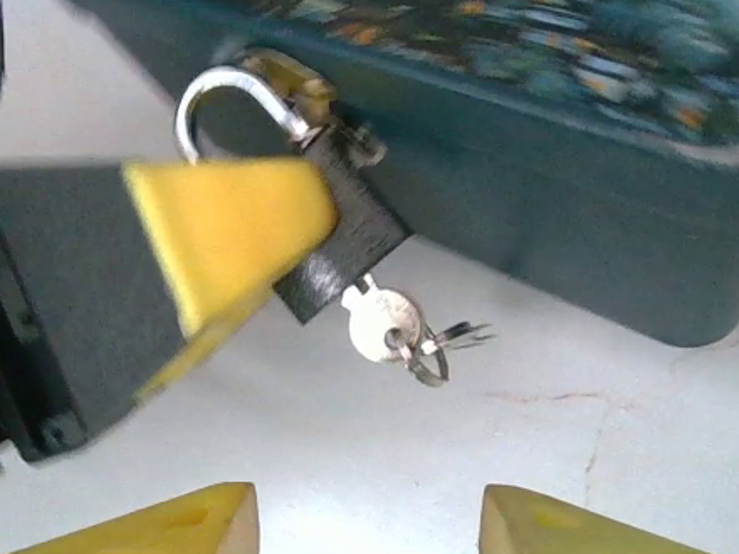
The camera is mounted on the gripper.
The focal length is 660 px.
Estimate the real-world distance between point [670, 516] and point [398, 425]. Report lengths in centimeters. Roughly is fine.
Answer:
8
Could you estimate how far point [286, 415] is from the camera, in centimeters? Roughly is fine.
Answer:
24
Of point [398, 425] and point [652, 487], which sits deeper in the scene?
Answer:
point [398, 425]
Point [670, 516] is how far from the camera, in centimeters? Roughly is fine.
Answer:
18
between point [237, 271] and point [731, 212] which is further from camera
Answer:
point [237, 271]
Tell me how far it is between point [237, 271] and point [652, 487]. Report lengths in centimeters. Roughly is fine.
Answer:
13
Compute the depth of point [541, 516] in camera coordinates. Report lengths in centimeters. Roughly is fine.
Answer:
8
